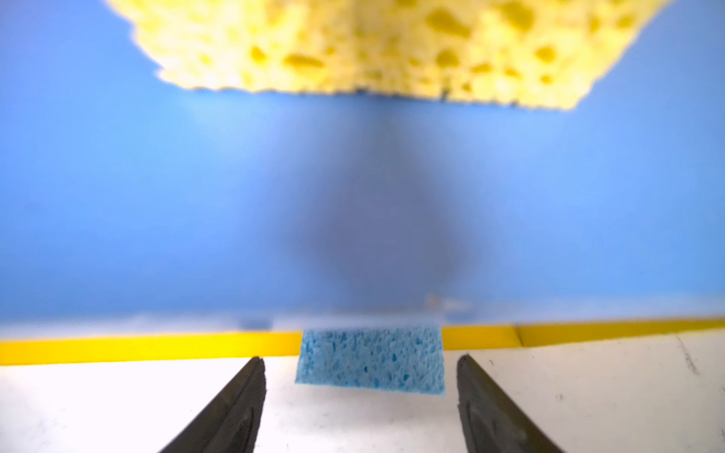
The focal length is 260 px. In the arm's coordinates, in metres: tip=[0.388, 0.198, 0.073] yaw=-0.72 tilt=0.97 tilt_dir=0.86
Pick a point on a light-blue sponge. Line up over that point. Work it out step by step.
Light-blue sponge: pixel (371, 369)
Where the gripper would land: (363, 370)
Offset right in the image ≈ 0.004 m
Offset up in the image ≈ 0.001 m
Image right, in the arm's axes = (cos(yaw), sin(yaw)) = (cos(-0.72), sin(-0.72)) = (0.752, -0.659)
Image up, in the arm's axes = (-sin(yaw), cos(yaw)) = (0.659, 0.752)
Move = offset right × image right + offset up × image up = 0.004 × (0.752, -0.659) + 0.001 × (0.659, 0.752) = (0.004, -0.002) m
Goal = tip + move = (0.388, 0.198) + (0.004, -0.002) = (0.392, 0.196) m
Distance to move = √(0.004² + (-0.002)²) = 0.004 m
Lined up before moving (within 0.02 m)? 0.004 < 0.02, so yes
